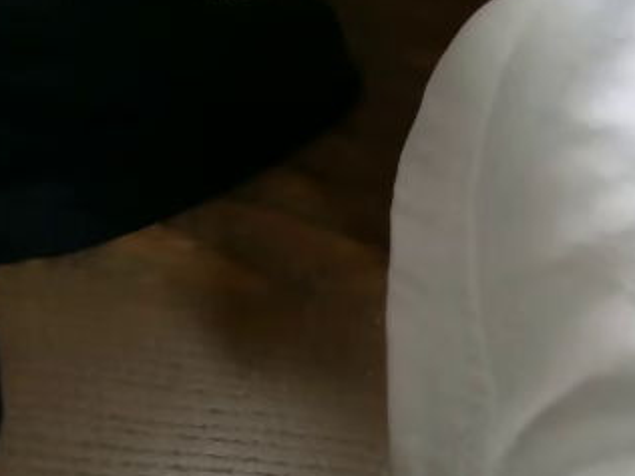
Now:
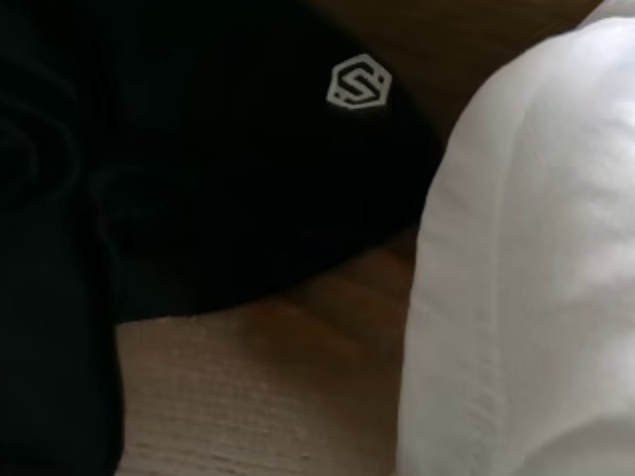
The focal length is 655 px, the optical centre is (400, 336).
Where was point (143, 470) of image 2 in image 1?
[29, 436]
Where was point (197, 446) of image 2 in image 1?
[89, 405]
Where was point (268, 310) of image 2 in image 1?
[157, 244]
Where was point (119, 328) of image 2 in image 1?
out of view
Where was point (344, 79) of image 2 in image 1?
out of view
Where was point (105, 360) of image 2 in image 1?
out of view
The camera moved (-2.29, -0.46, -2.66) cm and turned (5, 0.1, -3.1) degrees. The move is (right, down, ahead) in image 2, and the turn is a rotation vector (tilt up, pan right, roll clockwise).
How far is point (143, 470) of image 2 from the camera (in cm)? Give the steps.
Match in image 1: (29, 436)
Lens distortion: small
Corrected for the turn = (29, 436) rotated by (-5, -0.1, 3.1) degrees = (15, 475)
Shift in x = 15 - 143 = -128 px
Pixels from centre = 15 - 400 = -385 px
Depth = (focal length * move right - pixels from centre * move ahead) / shift = (655 * (-2.29) - (-385) * (-2.66)) / (-128) = (-1499.95 - 1024.1) / (-128) = -2524.05 / (-128) = 19.7 cm
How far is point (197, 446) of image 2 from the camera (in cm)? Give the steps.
Match in image 1: (89, 405)
Lens distortion: small
Corrected for the turn = (89, 405) rotated by (-5, -0.1, 3.1) degrees = (79, 446)
Shift in x = 79 - 197 = -118 px
Pixels from centre = 79 - 400 = -321 px
Depth = (focal length * move right - pixels from centre * move ahead) / shift = (655 * (-2.29) - (-321) * (-2.66)) / (-118) = (-1499.95 - 853.86) / (-118) = -2353.81 / (-118) = 19.9 cm
